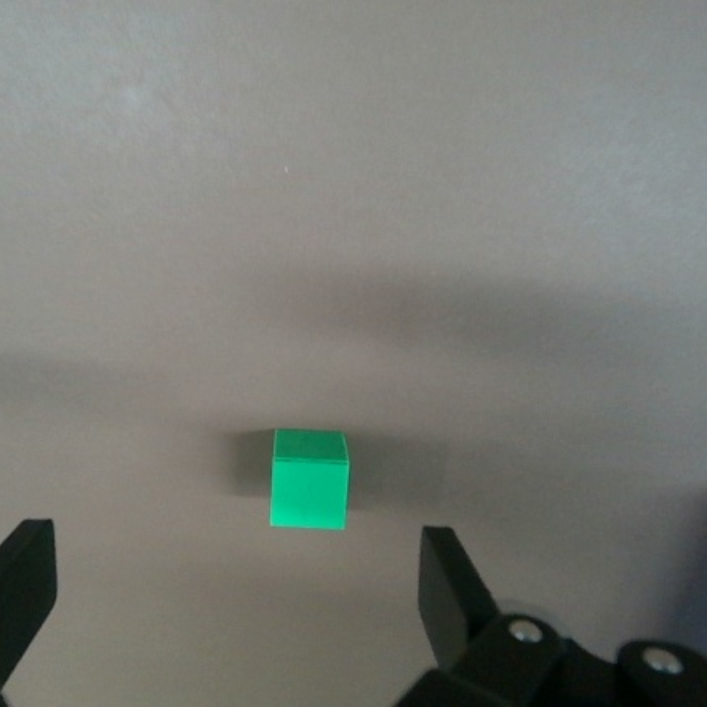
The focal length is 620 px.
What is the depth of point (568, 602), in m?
0.318
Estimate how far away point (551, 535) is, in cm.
31.1
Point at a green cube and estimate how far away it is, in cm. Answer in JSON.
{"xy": [309, 480], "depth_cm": 26.9}
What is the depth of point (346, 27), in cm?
26.4
